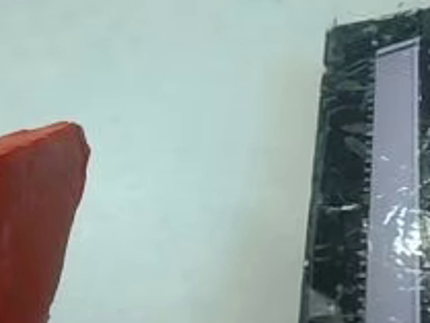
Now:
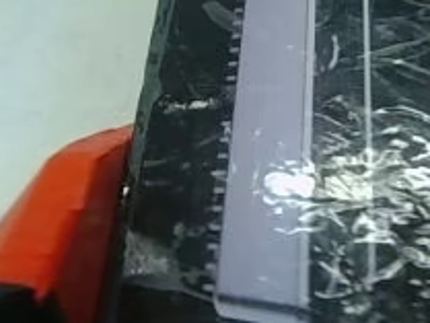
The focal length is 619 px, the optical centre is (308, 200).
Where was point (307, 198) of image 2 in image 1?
[418, 267]
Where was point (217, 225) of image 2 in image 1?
[362, 285]
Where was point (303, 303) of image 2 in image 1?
out of view
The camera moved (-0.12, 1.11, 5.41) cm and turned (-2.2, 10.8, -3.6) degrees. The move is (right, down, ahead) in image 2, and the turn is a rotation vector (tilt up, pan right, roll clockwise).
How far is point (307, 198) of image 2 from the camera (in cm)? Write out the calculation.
Same point in image 1: (418, 267)
Lens distortion: small
With the camera's turn undone = (418, 267) rotated by (2.2, -10.8, 3.6) degrees = (296, 245)
Parallax in y = 245 - 198 = 47 px
Pixels from centre = 245 - 200 = 45 px
Depth = (focal length × move down - pixels from centre × move ahead) / parallax = (619 × 1.11 - 45 × 5.41) / 47 = (687.09 - 243.45) / 47 = 443.64 / 47 = 9.4 cm
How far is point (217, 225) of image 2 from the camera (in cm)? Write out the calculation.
Same point in image 1: (362, 285)
Lens distortion: small
With the camera's turn undone = (362, 285) rotated by (2.2, -10.8, 3.6) degrees = (240, 261)
Parallax in y = 261 - 225 = 36 px
Pixels from centre = 261 - 200 = 61 px
Depth = (focal length × move down - pixels from centre × move ahead) / parallax = (619 × 1.11 - 61 × 5.41) / 36 = (687.09 - 330.01) / 36 = 357.08 / 36 = 9.9 cm
